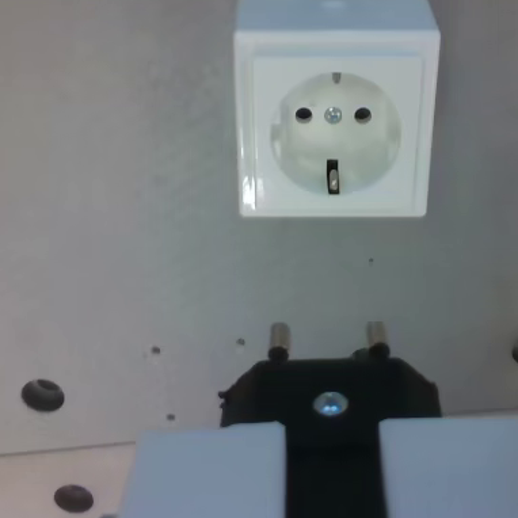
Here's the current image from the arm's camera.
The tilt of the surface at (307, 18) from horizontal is 88 deg.
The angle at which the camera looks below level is 60 deg.
